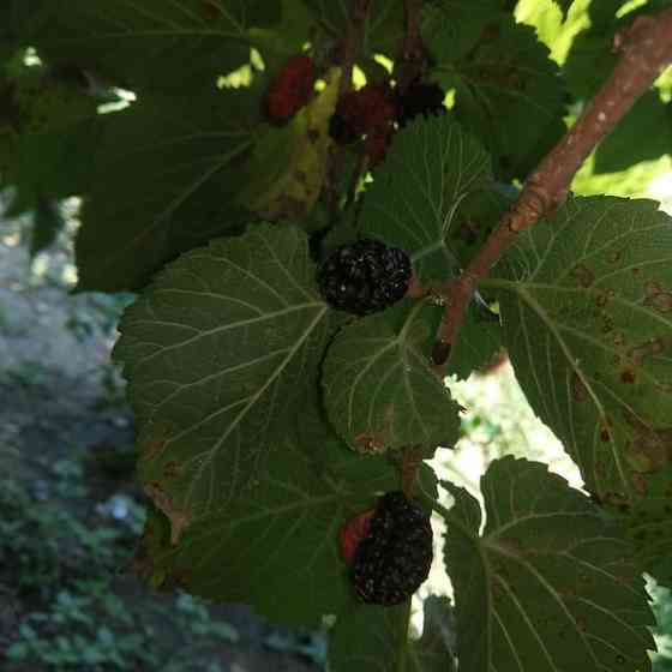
Find the distance between the unripe red mulberry at (291, 89) and the camera. Reply in plain English.
=> Looks like 373 mm.
Find the distance between the ripe black mulberry at (393, 552) and the camera. Reply in plain English.
=> Looks like 287 mm.
Find the distance between the green leaf at (220, 364) and the camera. Reply in plain English.
=> Looks like 285 mm.
Find the distance between point (156, 342) and the camera. Reply in plain English.
=> Looks like 283 mm.
Find the distance between point (211, 411) and the camera. Reply in plain English.
=> Looks like 285 mm.
